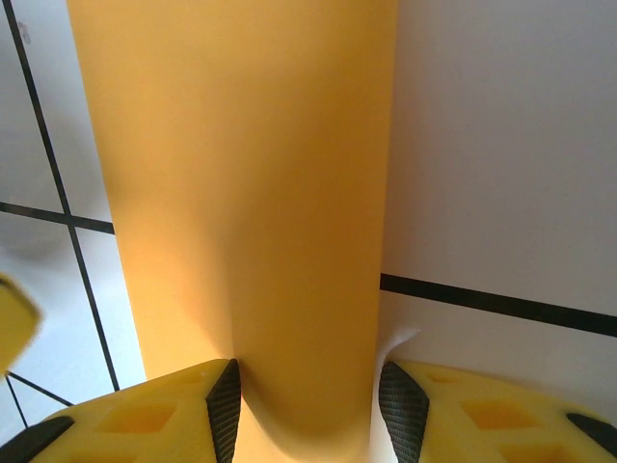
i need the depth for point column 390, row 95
2.7 in
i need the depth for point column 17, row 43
4.3 in
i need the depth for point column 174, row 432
2.4 in
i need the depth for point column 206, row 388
3.0 in
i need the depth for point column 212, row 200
3.7 in
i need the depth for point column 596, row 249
2.5 in
